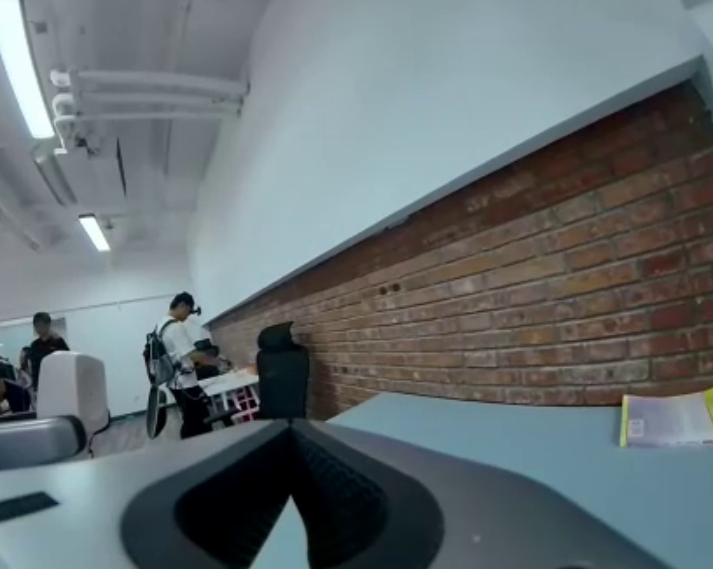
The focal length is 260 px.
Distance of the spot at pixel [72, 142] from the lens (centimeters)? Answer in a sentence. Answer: Looking through the camera, the spot at pixel [72, 142] is about 111.7 cm away.
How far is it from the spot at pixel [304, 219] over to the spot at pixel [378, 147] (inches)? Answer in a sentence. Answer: In the real scene, the spot at pixel [304, 219] and the spot at pixel [378, 147] are separated by 20.6 in, point to point.
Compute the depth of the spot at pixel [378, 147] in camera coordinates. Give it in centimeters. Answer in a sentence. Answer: The distance between the lens and the spot at pixel [378, 147] is 85.4 cm.
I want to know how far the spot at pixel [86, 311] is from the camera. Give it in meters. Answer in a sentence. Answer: The range from the camera to the spot at pixel [86, 311] is 2.971 m.
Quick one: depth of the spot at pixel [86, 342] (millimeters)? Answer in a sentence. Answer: From where the picture was taken, the spot at pixel [86, 342] is about 2877 mm away.
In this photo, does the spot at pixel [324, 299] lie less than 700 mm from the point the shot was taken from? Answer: No.
